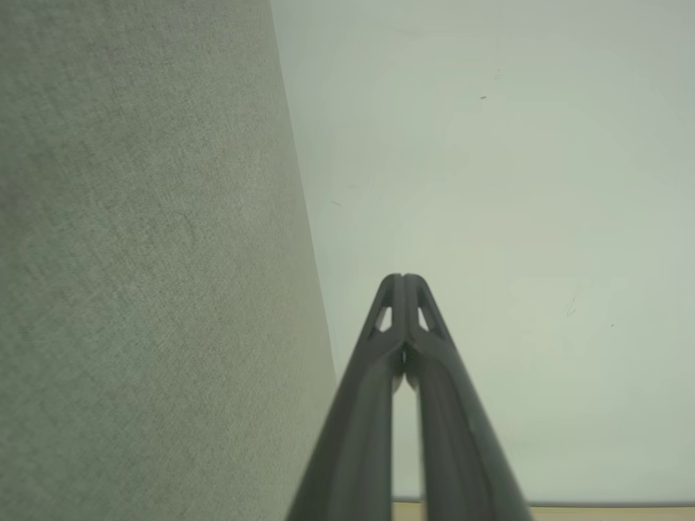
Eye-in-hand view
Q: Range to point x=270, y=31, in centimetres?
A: 34.0 centimetres.
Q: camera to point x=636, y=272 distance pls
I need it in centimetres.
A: 54.2 centimetres or so.
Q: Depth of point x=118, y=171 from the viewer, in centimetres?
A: Roughly 16.2 centimetres.
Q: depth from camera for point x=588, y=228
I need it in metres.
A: Approximately 0.528 metres.
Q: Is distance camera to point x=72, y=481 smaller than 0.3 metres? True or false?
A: true
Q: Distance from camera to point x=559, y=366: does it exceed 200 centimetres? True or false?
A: false
